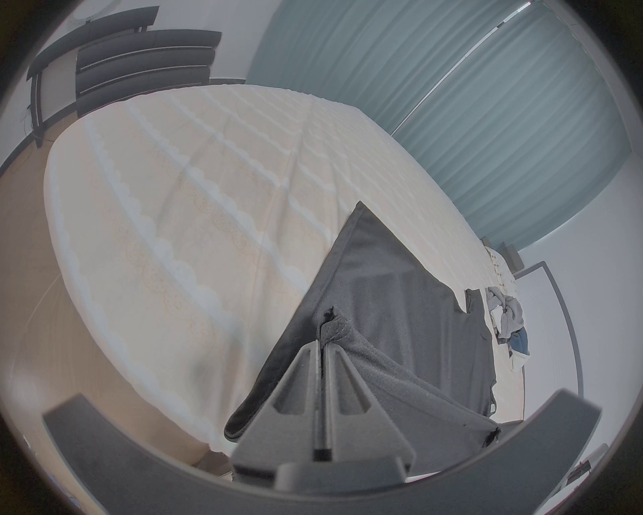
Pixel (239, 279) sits 5in from the camera.
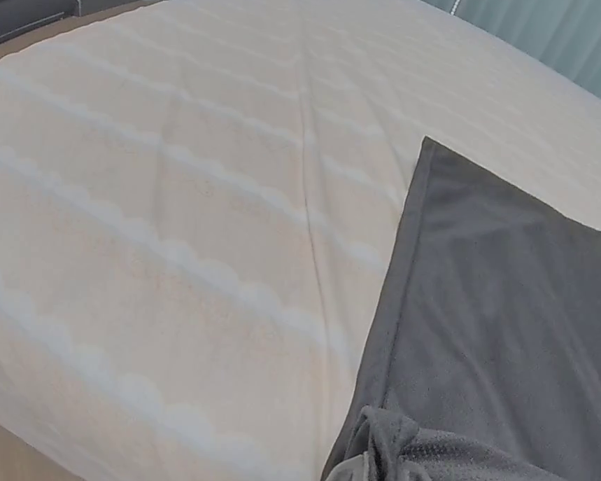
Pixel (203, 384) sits 6in from the camera.
